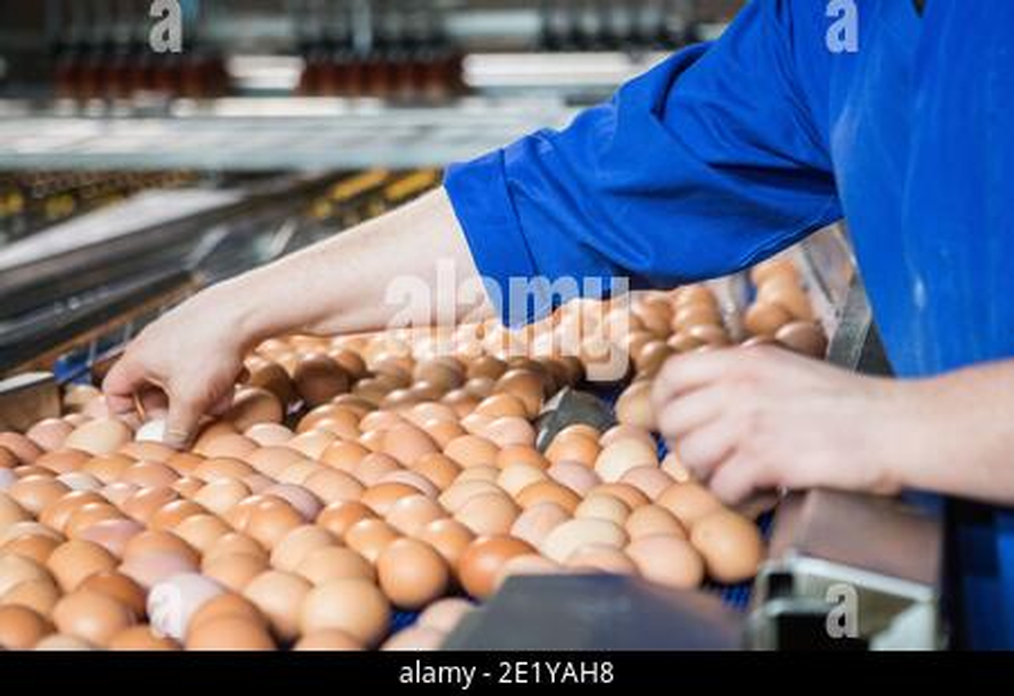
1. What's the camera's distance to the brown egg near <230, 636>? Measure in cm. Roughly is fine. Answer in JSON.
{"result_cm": 117}
